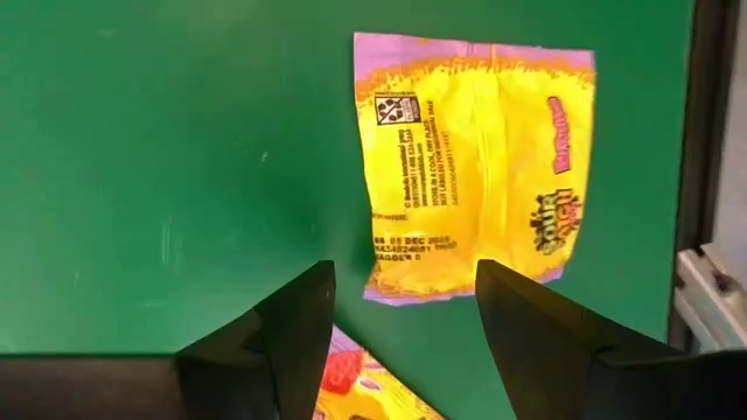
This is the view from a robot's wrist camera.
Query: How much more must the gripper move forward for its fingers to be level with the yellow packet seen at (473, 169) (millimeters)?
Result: 18
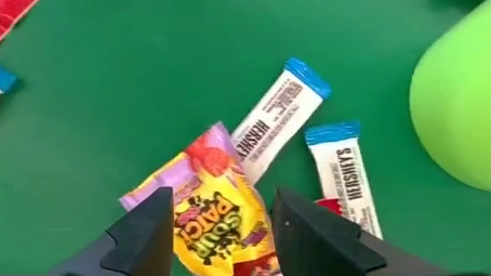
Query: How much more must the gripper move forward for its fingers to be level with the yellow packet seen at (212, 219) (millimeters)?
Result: 72
